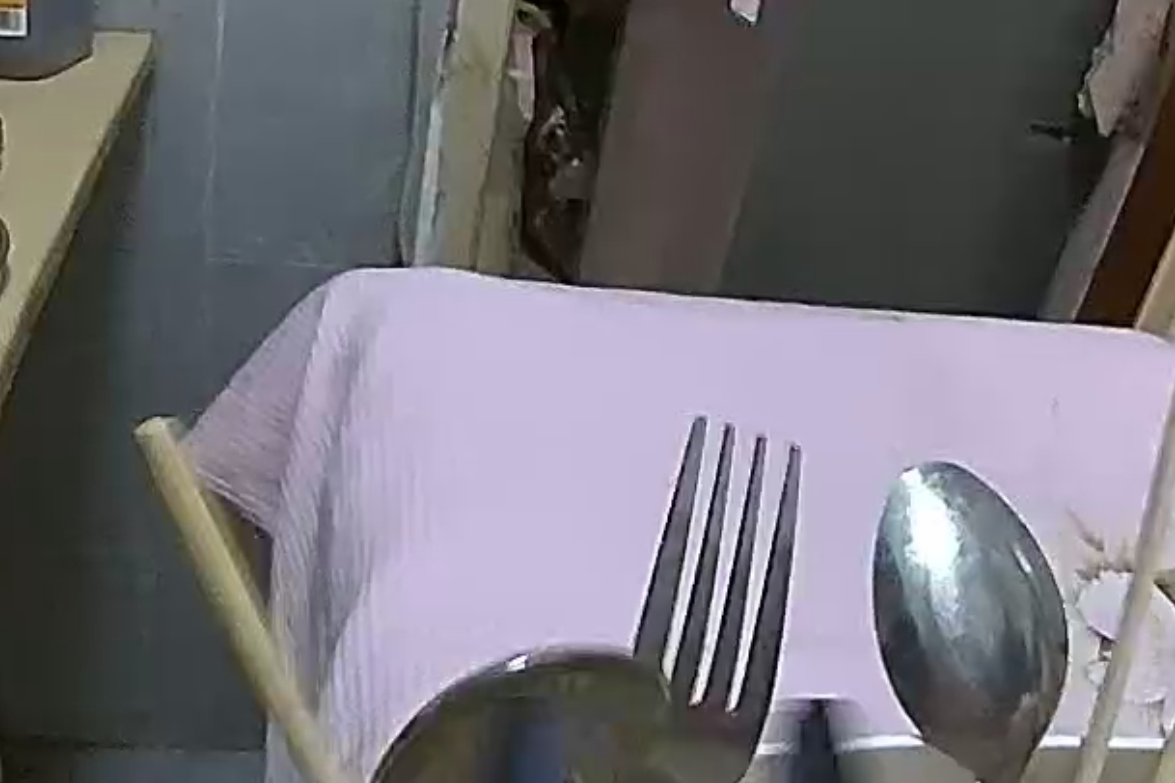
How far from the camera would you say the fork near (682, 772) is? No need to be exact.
17 cm
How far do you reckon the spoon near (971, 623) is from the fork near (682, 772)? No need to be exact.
6 cm
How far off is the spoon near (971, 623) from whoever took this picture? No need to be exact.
20 cm
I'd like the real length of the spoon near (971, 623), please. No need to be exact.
6 cm
